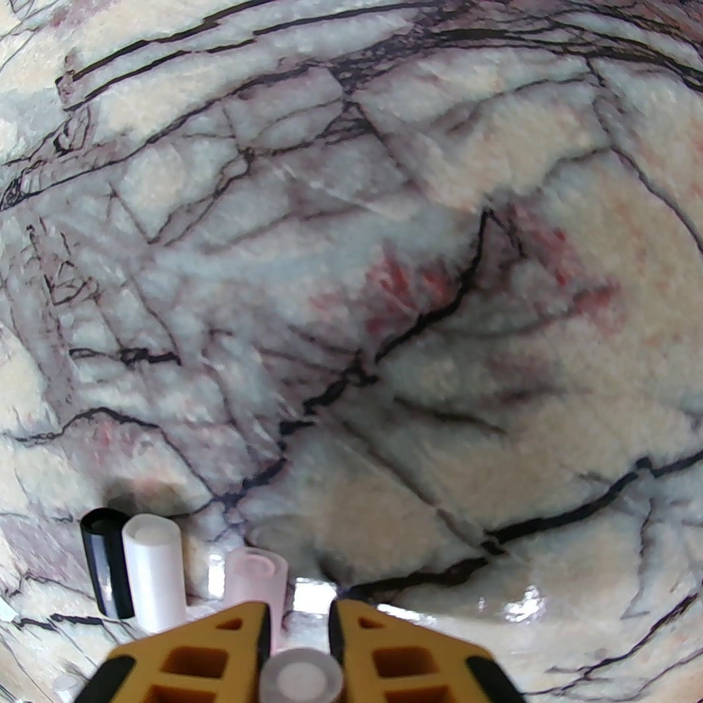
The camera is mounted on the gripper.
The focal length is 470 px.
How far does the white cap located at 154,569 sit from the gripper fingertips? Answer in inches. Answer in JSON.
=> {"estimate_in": 1.6}
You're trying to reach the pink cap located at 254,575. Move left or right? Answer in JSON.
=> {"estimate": "left"}
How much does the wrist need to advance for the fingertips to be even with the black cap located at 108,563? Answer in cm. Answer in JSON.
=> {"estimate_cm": 1.2}
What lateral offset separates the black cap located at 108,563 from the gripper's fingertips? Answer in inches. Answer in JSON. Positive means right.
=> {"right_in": -2.2}
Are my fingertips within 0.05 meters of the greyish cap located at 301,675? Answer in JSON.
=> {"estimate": true}
